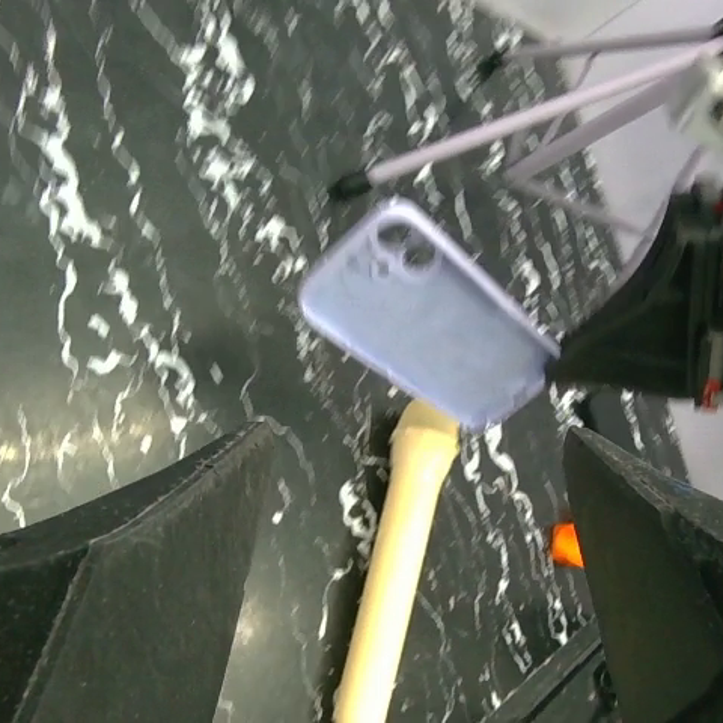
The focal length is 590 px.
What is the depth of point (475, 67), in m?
0.675
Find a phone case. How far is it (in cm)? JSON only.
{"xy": [396, 294], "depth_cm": 29.8}
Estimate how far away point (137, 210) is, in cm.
34.7
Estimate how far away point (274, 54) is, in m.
0.457
